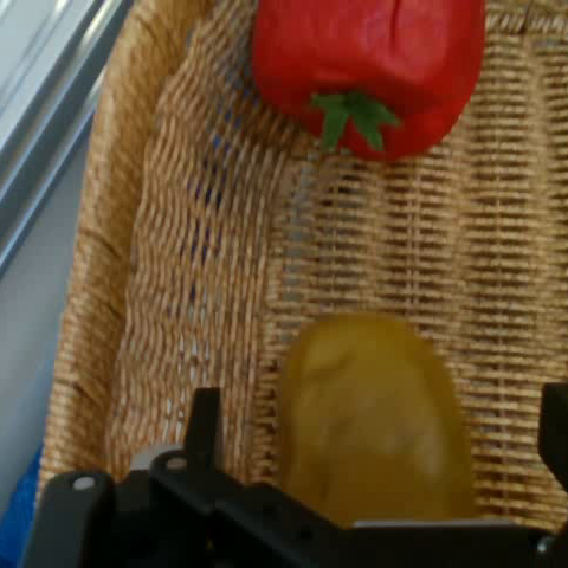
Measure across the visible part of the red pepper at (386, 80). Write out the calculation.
Physical span ≈ 7.0 cm
Opposite edges: (255, 80), (476, 80)
Span in pixels = 476 - 255 = 221 px
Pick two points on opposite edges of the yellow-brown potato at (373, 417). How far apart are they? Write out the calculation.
Physical span ≈ 4.8 cm
Opposite edges: (278, 423), (462, 412)
Span in pixels = √((462 - 278)² + (423 - 412)²) = 184 px
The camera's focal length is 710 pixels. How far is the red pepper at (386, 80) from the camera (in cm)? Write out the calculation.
Depth = focal length · physical span / span in pixels = 710 · 7.0 / 221 = 22.5 cm
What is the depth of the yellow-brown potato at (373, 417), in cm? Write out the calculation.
Depth = focal length · physical span / span in pixels = 710 · 4.8 / 184 = 18.5 cm
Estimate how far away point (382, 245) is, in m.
0.255
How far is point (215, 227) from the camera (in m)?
0.250
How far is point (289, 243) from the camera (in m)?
0.261
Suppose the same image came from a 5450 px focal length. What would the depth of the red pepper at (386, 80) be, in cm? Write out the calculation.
Depth = focal length · physical span / span in pixels = 5450 · 7.0 / 221 = 172.6 cm
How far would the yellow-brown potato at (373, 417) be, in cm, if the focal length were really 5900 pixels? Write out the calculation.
Depth = focal length · physical span / span in pixels = 5900 · 4.8 / 184 = 153.9 cm
